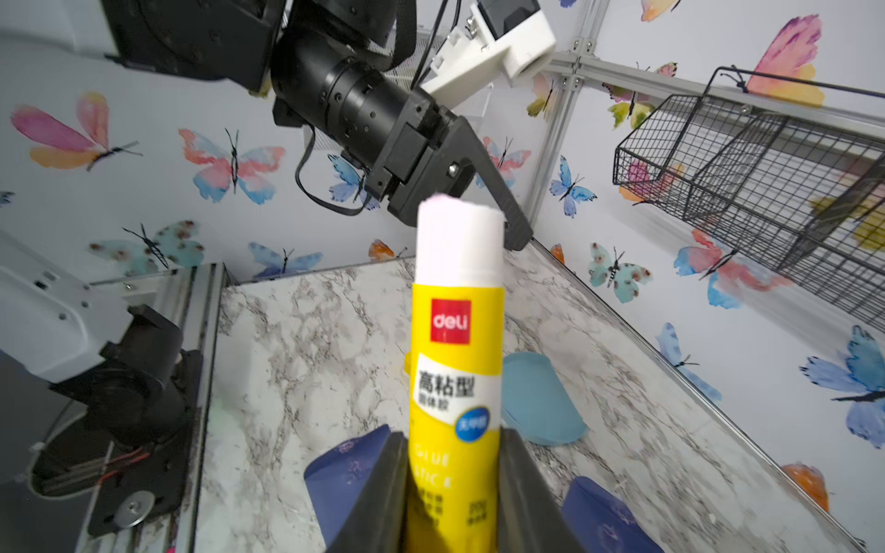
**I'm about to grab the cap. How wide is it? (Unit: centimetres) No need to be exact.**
~2 cm

